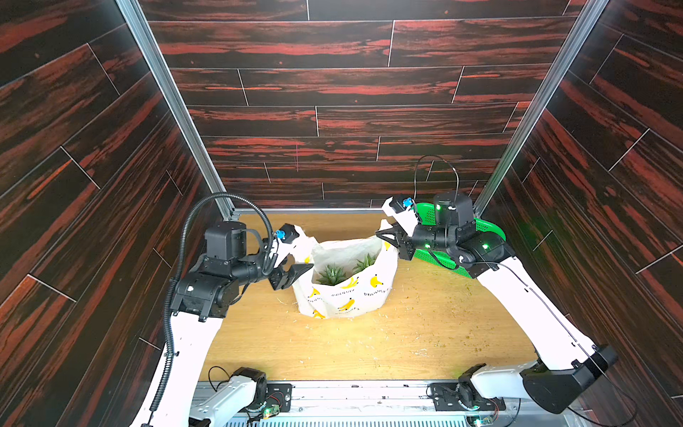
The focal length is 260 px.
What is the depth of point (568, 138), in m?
0.758
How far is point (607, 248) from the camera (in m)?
0.651
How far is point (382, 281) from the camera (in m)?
0.742
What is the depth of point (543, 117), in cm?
87.2
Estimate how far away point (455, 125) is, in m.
0.932
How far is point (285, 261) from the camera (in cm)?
54.9
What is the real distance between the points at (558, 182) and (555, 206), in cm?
7.5
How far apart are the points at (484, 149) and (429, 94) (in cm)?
34.5
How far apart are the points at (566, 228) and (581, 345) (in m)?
0.510
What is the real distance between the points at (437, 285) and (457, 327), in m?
0.160
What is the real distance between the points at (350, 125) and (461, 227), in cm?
59.9
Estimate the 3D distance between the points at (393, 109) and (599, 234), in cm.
68.0
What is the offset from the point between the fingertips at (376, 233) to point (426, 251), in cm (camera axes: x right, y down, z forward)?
11.0, 4.3, -5.4
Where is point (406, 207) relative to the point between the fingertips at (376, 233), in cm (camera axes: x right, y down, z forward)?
4.5, -5.4, -11.7
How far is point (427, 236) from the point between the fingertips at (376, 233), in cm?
14.1
